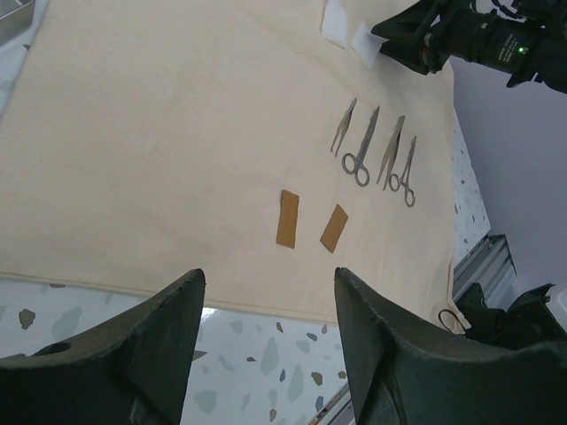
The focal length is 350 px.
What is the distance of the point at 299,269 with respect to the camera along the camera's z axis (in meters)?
0.368

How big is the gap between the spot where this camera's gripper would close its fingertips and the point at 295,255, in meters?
0.220

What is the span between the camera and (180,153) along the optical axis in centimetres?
30.2

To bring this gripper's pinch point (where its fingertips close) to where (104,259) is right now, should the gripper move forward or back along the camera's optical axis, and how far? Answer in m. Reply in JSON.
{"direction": "forward", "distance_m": 0.102}

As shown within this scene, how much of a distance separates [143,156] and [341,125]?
0.858 ft

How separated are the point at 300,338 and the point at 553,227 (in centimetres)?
62.2

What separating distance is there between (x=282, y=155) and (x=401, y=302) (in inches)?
10.45

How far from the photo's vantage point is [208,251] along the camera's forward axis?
0.304 m

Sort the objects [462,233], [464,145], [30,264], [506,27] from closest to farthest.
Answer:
[30,264]
[506,27]
[462,233]
[464,145]

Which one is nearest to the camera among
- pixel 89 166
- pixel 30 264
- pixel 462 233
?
pixel 30 264

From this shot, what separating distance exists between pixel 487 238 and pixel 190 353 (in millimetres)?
754

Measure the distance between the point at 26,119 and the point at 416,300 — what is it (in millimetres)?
489

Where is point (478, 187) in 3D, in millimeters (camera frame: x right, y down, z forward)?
(399, -59, 721)

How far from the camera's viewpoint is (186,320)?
0.387 ft

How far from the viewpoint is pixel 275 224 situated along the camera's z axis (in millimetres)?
357

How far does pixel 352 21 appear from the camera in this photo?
504 mm

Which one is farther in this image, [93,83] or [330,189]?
[330,189]

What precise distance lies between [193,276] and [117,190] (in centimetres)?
16.8

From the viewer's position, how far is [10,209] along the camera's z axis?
220 millimetres

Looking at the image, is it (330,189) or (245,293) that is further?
(330,189)

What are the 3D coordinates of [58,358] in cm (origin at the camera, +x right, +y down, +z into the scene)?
(-4.1, 2.6, 6.1)

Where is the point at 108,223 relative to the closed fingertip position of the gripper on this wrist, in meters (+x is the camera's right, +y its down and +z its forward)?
(-0.127, -0.018, 0.108)

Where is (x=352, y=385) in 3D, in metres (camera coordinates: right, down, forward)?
(0.021, 0.057, 0.115)

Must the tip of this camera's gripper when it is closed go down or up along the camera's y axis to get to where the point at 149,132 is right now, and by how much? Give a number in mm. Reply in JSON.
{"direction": "up", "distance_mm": 94}

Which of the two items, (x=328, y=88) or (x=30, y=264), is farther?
(x=328, y=88)

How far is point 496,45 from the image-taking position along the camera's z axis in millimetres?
420

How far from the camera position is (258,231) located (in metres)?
0.342
